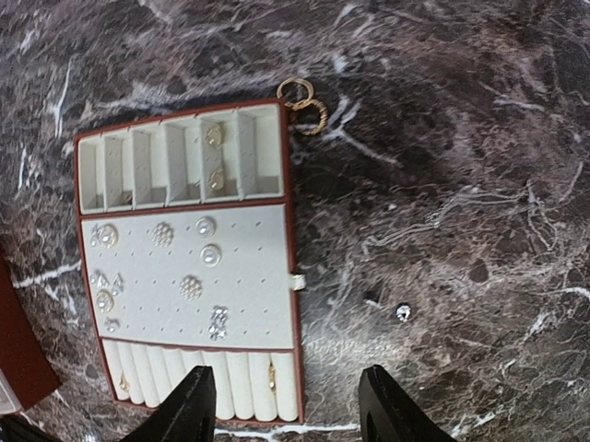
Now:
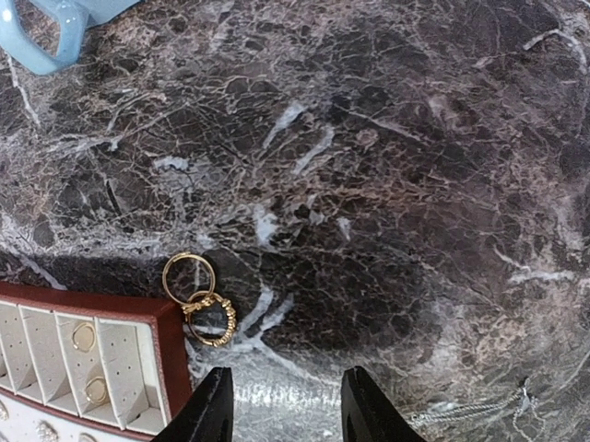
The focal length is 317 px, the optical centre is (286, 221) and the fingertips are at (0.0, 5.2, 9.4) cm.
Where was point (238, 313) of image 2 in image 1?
[327, 111]
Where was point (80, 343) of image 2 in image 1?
[214, 140]
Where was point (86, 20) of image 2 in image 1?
out of view
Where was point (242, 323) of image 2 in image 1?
[329, 119]
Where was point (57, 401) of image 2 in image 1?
[179, 200]
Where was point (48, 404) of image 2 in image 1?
[170, 204]
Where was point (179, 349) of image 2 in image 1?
[288, 137]
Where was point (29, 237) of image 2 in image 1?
[161, 92]
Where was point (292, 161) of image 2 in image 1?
[351, 31]
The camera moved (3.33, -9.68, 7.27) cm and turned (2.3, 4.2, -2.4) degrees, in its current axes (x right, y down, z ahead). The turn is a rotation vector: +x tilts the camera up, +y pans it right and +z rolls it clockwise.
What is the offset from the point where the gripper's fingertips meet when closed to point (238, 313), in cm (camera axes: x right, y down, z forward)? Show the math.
Same point in image 1: (327, 111)
Lens distortion: small
Corrected for the turn = (327, 111) rotated by (-2.3, -4.2, 2.4) degrees = (307, 127)
Disparity in y = 127 - 313 = -186 px
Pixels from centre = 127 - 221 = -94 px
Depth = (focal length * move down - pixels from centre * move ahead) / disparity = (317 * (-9.68) - (-94) * 7.27) / (-186) = (-3068.56 - (-683.38)) / (-186) = -2385.18 / (-186) = 12.8 cm
Right of the camera ~ -2.0 cm
Down from the camera ~ 3.9 cm
From the fingertips = (right, down, depth) - fingertips = (-2.0, 3.9, 12.8) - (0.0, 5.2, 9.4) = (-2.0, -1.3, 3.4) cm
Between the fingers? no
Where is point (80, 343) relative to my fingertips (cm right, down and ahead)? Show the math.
Same point in image 1: (214, 140)
Lens distortion: too large to triangulate
Depth by eye ~ 11.1 cm
Right of the camera ~ -9.0 cm
Down from the camera ~ 5.3 cm
From the fingertips = (right, down, depth) - fingertips = (-9.0, 5.3, 11.1) - (0.0, 5.2, 9.4) = (-9.0, 0.1, 1.7) cm
Between the fingers? no
